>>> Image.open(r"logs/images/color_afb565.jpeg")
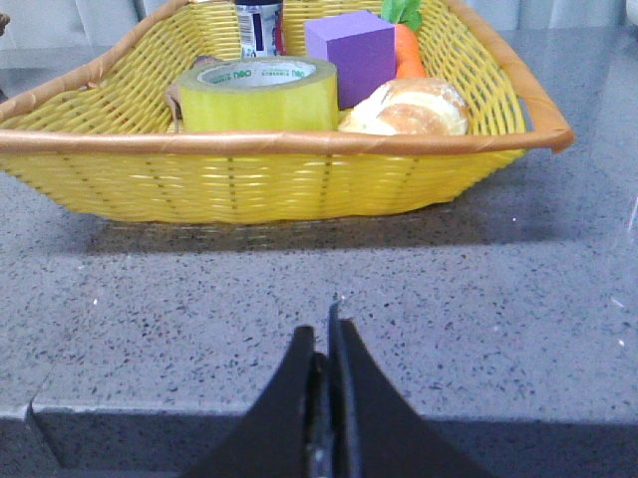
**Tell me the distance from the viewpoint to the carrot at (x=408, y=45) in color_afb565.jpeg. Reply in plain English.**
The depth of the carrot at (x=408, y=45) in color_afb565.jpeg is 43.9 cm.

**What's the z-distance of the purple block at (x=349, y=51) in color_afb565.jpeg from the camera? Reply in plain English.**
The z-distance from the camera to the purple block at (x=349, y=51) in color_afb565.jpeg is 39.5 cm.

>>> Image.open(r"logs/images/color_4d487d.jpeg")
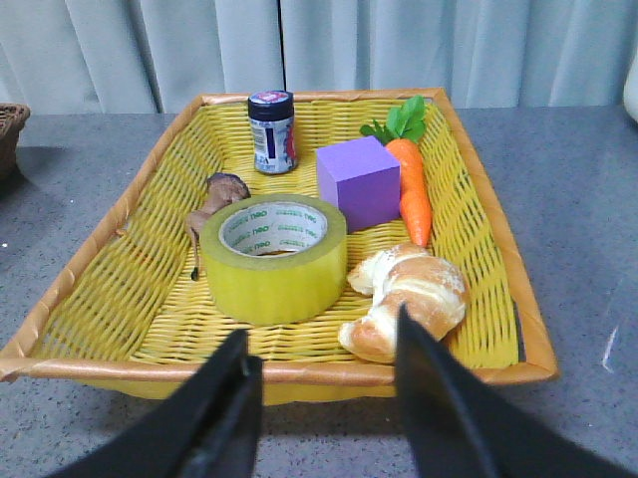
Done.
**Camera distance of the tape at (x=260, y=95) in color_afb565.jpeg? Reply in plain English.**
The camera is separated from the tape at (x=260, y=95) in color_afb565.jpeg by 29.8 cm.

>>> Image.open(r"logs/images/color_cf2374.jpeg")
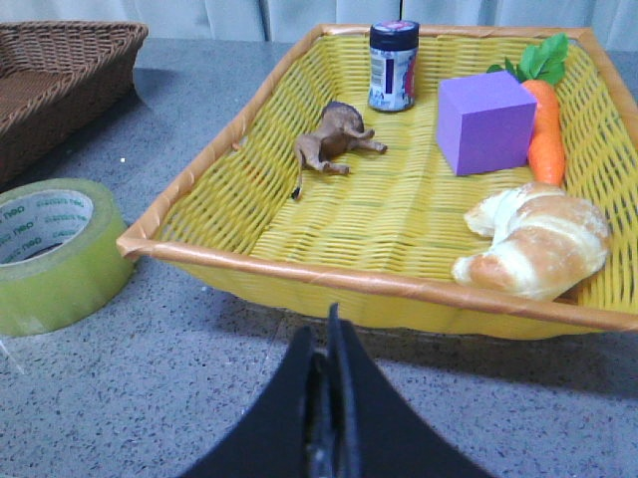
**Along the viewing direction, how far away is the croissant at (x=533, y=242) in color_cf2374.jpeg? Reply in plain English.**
Looking through the camera, the croissant at (x=533, y=242) in color_cf2374.jpeg is about 27.1 cm away.

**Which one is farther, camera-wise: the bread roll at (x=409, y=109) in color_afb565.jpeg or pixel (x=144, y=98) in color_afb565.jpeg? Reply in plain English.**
As for the bread roll at (x=409, y=109) in color_afb565.jpeg and pixel (x=144, y=98) in color_afb565.jpeg, the farther away is pixel (x=144, y=98) in color_afb565.jpeg.

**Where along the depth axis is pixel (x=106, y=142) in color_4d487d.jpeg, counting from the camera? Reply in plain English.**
Pixel (x=106, y=142) in color_4d487d.jpeg has a depth from the camera of 65.8 cm.

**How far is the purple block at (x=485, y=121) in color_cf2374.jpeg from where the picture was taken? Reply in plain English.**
Seen from the camera, the purple block at (x=485, y=121) in color_cf2374.jpeg lies at a depth of 38.1 cm.

